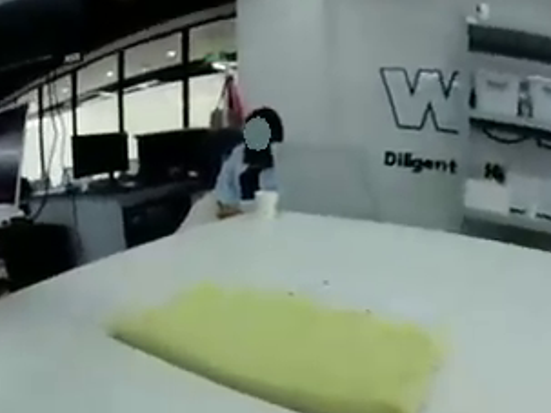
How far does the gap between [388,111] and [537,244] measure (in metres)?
1.384

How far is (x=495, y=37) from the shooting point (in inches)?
76.52

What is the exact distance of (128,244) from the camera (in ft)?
7.381

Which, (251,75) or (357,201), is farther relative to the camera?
(251,75)

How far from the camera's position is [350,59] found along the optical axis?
2769 millimetres

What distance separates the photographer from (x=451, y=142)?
250.9cm

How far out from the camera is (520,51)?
2055 mm

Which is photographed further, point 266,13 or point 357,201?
point 266,13

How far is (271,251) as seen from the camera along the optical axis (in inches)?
31.74

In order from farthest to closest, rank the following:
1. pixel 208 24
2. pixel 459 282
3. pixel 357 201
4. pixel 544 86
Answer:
pixel 208 24, pixel 544 86, pixel 357 201, pixel 459 282

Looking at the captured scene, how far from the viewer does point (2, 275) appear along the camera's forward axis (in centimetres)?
283.1

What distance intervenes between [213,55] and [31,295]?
3.675 m

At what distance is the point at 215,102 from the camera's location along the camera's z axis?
12.698 ft

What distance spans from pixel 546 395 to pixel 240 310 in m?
0.392

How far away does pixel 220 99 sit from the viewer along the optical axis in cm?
282.1

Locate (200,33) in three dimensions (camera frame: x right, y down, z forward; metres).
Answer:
(-0.749, -1.907, 3.823)

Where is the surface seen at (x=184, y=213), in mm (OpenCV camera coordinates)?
(-621, 39, 2611)

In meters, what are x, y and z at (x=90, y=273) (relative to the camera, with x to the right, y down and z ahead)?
(-0.358, 0.117, 0.676)

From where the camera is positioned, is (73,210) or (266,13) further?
(266,13)

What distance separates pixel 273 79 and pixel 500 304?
2.589 m

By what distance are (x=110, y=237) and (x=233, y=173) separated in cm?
86.7

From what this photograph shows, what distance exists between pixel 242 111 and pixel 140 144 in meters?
1.623

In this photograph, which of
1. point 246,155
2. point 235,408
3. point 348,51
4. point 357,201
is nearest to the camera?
point 235,408
